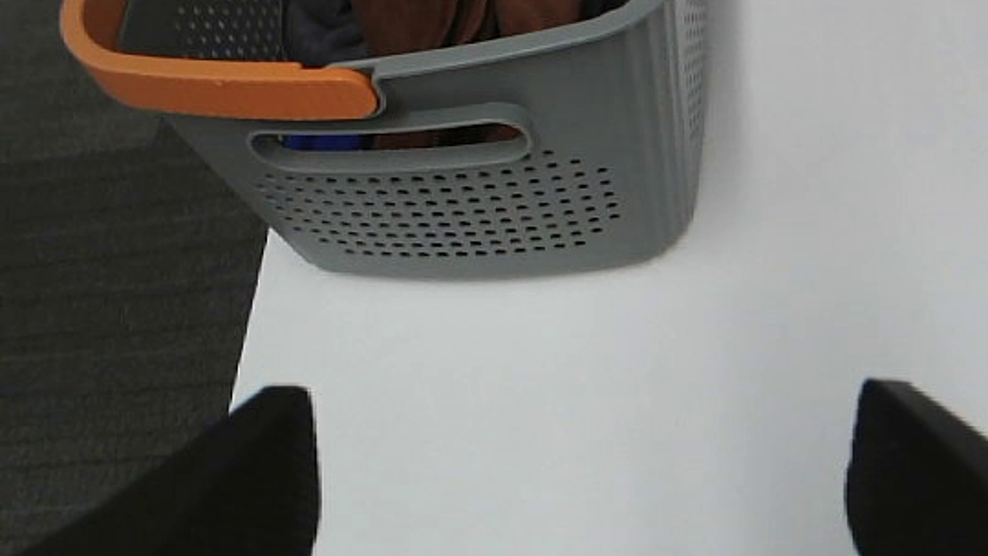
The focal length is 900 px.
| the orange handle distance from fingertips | 27 centimetres. |
